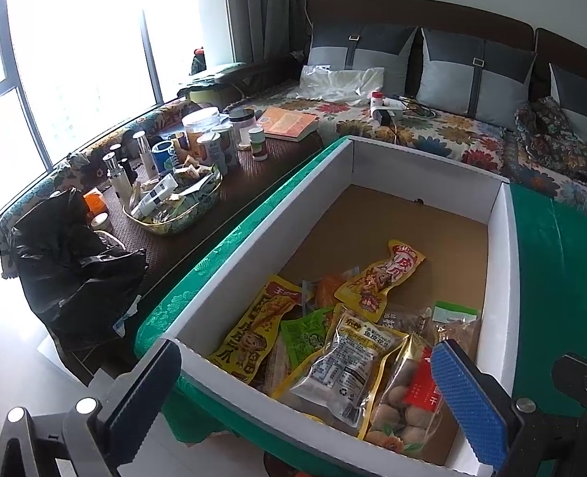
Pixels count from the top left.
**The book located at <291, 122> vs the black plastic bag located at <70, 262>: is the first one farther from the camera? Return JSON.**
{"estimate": true}

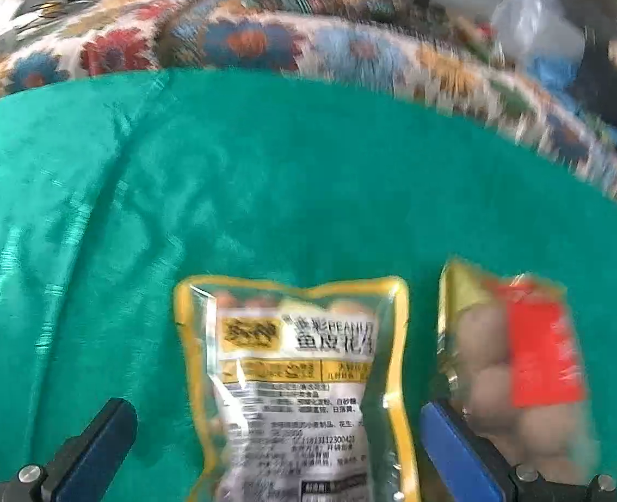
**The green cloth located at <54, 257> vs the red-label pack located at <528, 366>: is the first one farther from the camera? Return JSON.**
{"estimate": true}

